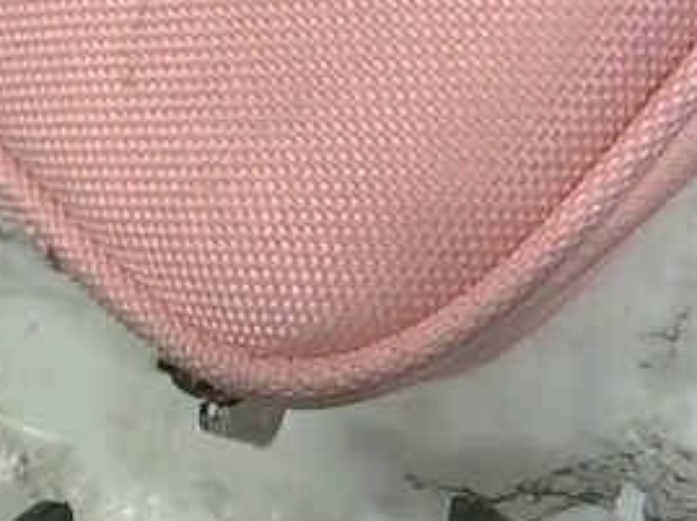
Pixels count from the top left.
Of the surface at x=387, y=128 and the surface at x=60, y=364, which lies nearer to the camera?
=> surface at x=387, y=128
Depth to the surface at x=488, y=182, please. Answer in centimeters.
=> 11.5
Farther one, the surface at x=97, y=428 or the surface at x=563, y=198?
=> surface at x=97, y=428
